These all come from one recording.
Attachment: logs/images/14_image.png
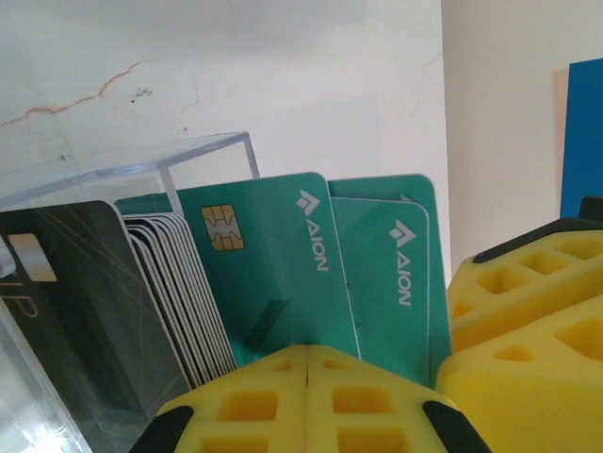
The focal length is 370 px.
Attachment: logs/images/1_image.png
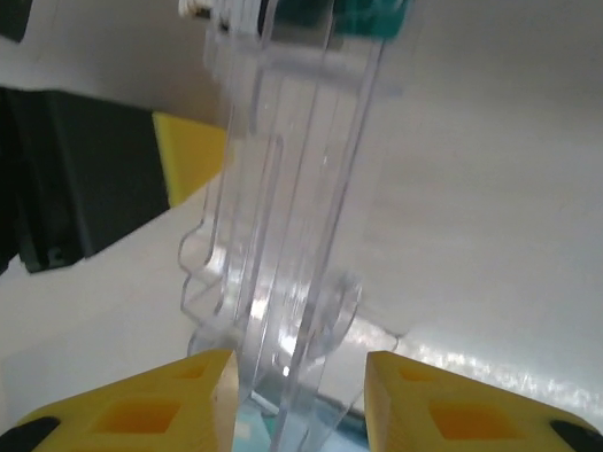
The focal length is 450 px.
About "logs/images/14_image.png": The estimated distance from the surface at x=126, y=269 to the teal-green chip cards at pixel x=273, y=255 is 3 centimeters.
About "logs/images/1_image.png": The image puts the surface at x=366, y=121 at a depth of 17 centimeters.
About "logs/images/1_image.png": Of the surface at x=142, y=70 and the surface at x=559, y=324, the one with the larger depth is the surface at x=142, y=70.
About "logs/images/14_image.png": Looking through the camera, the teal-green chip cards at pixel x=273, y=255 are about 8 centimeters away.
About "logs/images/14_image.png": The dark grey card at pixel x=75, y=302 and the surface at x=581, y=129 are 53 centimeters apart.
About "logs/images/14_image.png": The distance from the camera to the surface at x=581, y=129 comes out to 43 centimeters.
